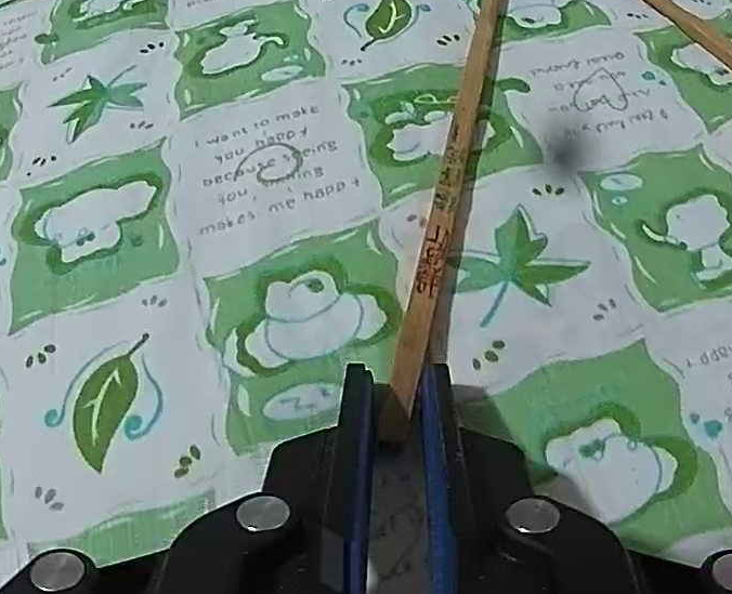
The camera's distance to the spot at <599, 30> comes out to 18.5 centimeters.
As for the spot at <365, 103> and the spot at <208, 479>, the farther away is the spot at <365, 103>.
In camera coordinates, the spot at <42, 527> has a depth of 11.8 centimeters.
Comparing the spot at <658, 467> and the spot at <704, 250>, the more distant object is the spot at <704, 250>.
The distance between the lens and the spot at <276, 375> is 13.4 centimeters.
